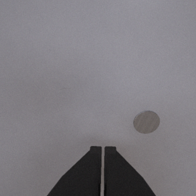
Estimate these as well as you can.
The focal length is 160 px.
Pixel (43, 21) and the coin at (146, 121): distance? ~115 mm
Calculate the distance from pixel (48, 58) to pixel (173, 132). ~129 mm
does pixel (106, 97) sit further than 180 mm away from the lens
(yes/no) no
